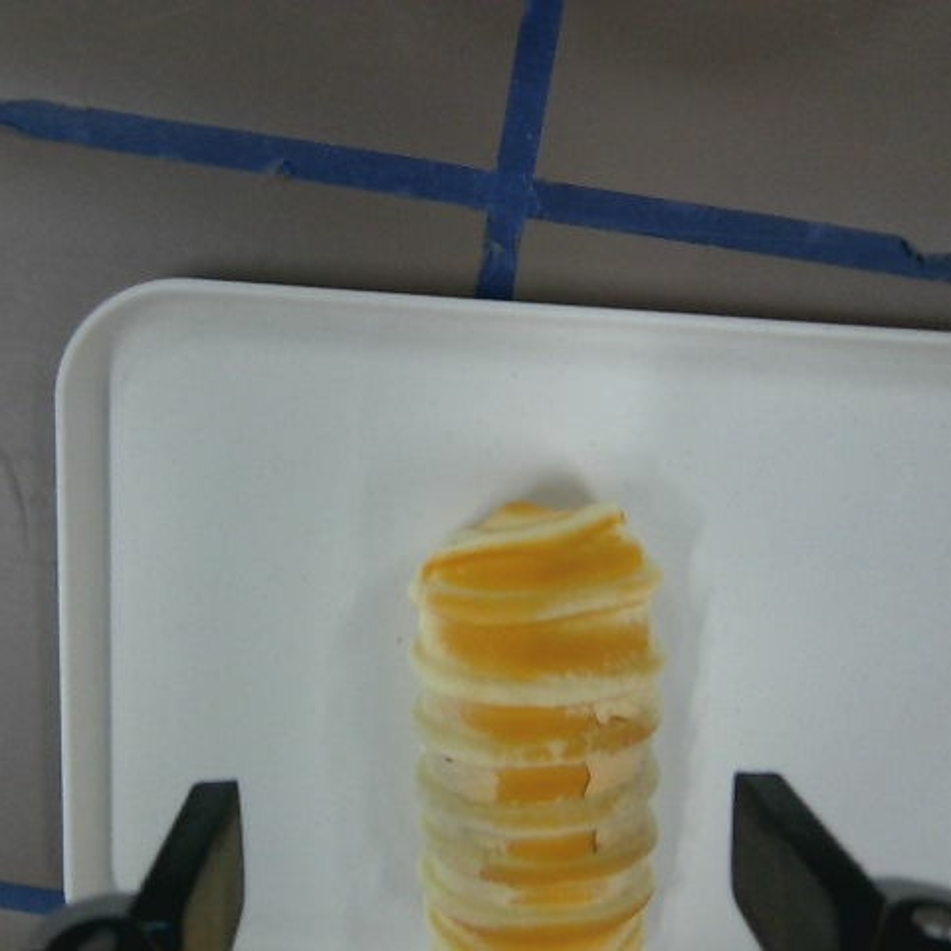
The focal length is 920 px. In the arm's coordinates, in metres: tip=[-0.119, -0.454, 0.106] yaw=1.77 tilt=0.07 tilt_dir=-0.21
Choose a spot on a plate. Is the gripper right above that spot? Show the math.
Plate: at (272, 446)
Where the gripper would land: (470, 656)
Offset right in the image ≈ -0.053 m
Offset up in the image ≈ 0.050 m
Image right, in the arm's axes = (cos(yaw), sin(yaw)) = (cos(1.77), sin(1.77)) = (-0.198, 0.980)
Image up, in the arm's axes = (-sin(yaw), cos(yaw)) = (-0.980, -0.198)
Move = offset right × image right + offset up × image up = -0.053 × (-0.198, 0.980) + 0.050 × (-0.980, -0.198) = (-0.039, -0.062) m
New position = tip + move = (-0.119, -0.454) + (-0.039, -0.062) = (-0.158, -0.516) m
Distance to move = √((-0.039)² + (-0.062)²) = 0.073 m
Lined up (within 0.02 m)? 0.073 ≥ 0.02, so no
